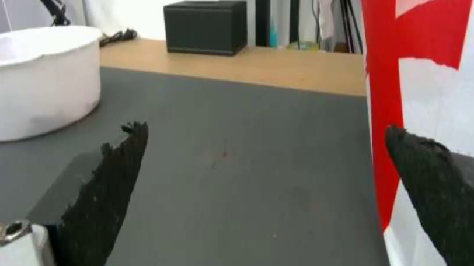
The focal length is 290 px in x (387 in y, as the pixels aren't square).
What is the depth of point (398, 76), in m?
0.195
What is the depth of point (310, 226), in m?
0.284
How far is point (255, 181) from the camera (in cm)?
33.9
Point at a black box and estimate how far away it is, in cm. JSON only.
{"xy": [211, 28], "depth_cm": 74.8}
